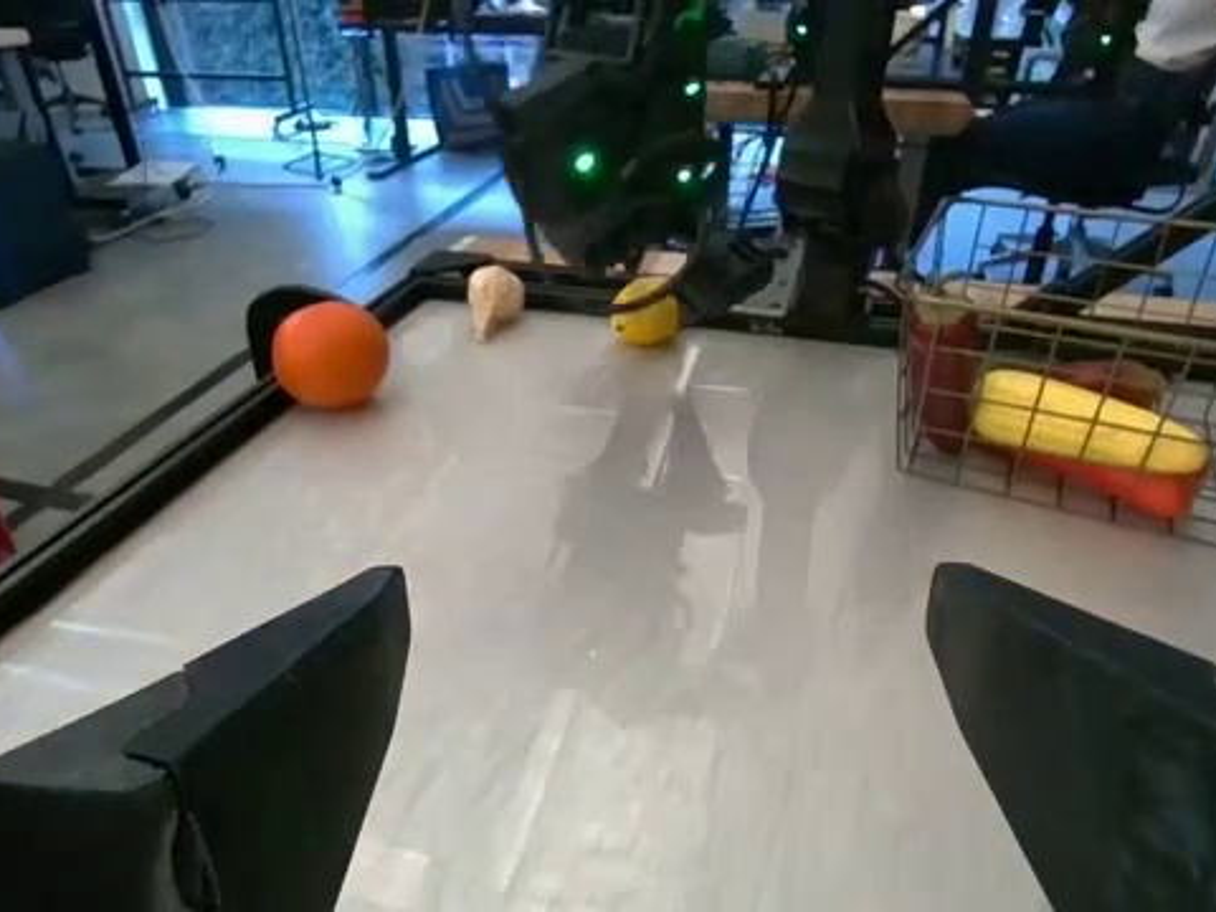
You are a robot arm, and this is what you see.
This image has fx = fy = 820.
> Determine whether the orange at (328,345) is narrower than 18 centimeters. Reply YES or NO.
YES
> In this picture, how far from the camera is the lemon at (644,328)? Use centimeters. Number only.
64.1
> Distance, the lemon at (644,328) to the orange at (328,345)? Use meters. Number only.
0.239
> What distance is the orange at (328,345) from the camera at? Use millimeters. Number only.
540
